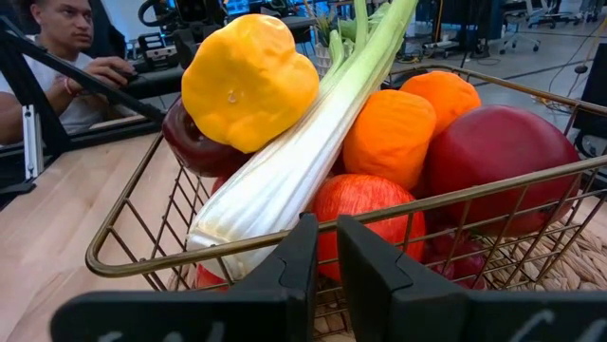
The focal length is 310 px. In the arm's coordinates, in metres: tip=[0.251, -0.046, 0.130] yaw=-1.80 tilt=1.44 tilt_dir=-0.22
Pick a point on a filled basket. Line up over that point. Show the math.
Filled basket: pixel (493, 185)
Going straight down, the gripper lands: below the image
Error right in the image ≈ 0.073 m
Error up in the image ≈ 0.026 m
Image right, in the arm's axes = (cos(yaw), sin(yaw)) = (cos(-1.80), sin(-1.80)) = (-0.227, -0.974)
Image up, in the arm's axes = (-sin(yaw), cos(yaw)) = (0.974, -0.227)
Move = error right × image right + error up × image up = 0.073 × (-0.227, -0.974) + 0.026 × (0.974, -0.227) = (0.009, -0.077) m
Goal = tip + move = (0.251, -0.046) + (0.009, -0.077) = (0.260, -0.123) m
Distance to move = √(0.009² + (-0.077)²) = 0.078 m
Lined up before moving (within 0.02 m)? 0.078 ≥ 0.02, so no
